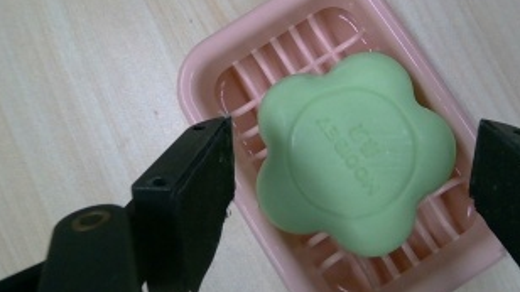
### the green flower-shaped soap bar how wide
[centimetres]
6.3cm

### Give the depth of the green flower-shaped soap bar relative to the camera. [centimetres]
11.3cm

